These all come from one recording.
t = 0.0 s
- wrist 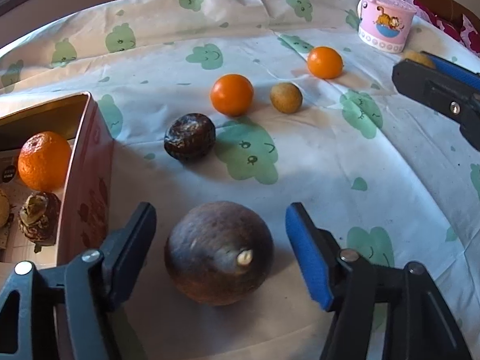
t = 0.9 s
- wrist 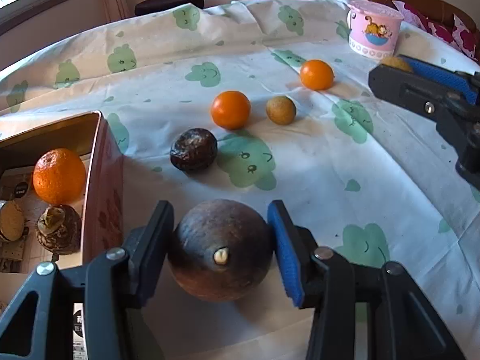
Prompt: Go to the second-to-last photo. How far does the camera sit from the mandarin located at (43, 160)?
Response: around 13.5 cm

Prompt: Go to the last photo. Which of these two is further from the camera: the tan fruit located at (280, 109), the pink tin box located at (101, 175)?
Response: the tan fruit

